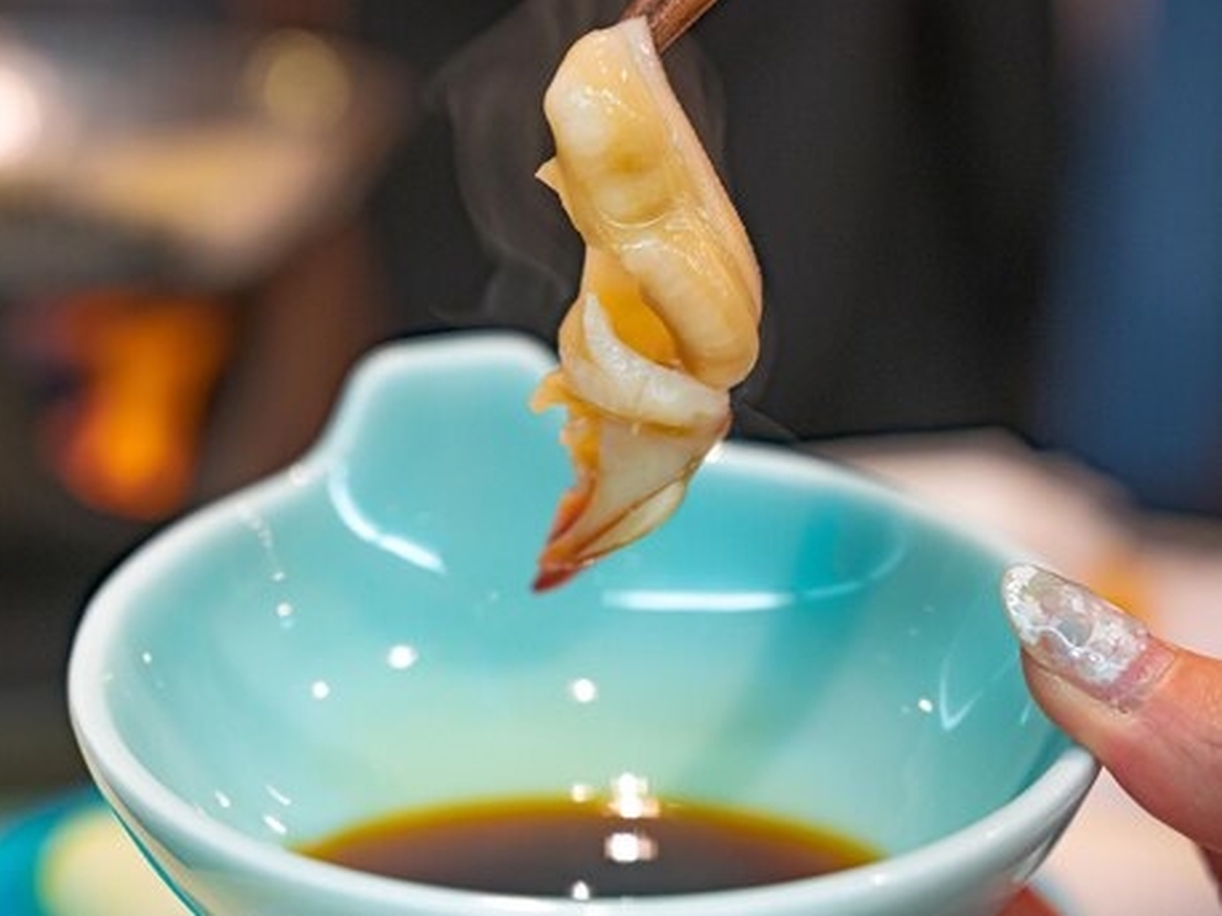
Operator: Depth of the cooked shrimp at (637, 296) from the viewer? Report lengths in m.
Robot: 0.392 m.
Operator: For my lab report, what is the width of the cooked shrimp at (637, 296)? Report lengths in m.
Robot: 0.020 m.
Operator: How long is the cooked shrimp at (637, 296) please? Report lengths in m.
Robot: 0.057 m.
